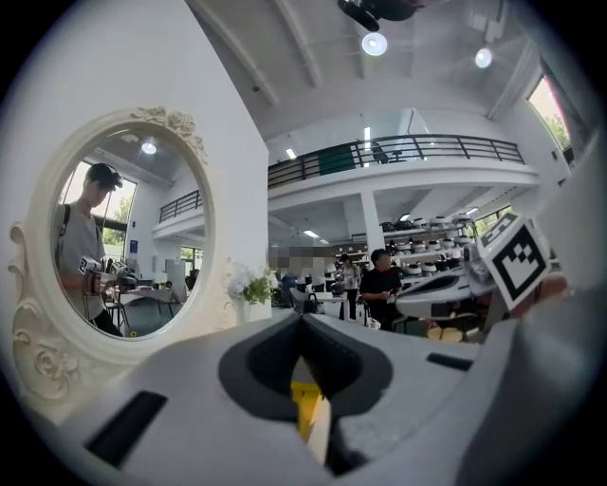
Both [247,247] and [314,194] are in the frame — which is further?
[314,194]

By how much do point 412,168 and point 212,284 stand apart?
10.683 feet

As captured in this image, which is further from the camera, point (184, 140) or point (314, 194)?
point (314, 194)

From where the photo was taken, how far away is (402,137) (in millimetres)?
2301

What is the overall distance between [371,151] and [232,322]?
3.731 metres

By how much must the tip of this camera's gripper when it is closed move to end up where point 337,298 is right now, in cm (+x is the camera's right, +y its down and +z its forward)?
(68.1, 102.6, 249.8)

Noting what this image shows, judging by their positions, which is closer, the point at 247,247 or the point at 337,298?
the point at 247,247

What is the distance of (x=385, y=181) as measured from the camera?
2.318 m

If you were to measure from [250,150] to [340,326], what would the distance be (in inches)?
38.04

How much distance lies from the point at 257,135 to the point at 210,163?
62.6 centimetres

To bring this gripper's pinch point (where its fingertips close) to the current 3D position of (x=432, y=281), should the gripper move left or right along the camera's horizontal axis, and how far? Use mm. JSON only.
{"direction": "right", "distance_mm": 187}

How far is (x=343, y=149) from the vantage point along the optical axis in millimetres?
2836

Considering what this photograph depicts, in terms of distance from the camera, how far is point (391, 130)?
10.538 feet

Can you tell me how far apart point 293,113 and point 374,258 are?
157.13 inches

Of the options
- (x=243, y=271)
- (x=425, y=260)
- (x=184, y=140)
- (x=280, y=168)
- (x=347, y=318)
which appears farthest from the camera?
(x=280, y=168)

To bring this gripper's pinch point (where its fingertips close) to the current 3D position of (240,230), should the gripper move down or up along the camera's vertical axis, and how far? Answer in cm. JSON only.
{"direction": "up", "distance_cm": 10.9}

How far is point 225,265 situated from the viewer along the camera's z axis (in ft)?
1.603

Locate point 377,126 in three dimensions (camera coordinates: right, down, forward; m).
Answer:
(2.229, -3.374, 3.202)

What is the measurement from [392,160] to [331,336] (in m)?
3.609

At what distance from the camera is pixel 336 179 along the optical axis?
8.508 ft

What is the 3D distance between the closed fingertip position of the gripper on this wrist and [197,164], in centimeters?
56.6

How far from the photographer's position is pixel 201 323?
35.3cm

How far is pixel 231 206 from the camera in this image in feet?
1.853

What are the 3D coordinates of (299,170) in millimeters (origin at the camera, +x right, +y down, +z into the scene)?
(-47, -1648, 3067)

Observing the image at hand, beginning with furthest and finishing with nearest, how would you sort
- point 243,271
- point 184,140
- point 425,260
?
point 425,260
point 243,271
point 184,140

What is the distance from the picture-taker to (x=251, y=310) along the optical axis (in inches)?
21.84

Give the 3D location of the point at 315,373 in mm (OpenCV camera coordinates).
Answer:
(10, 92, 80)
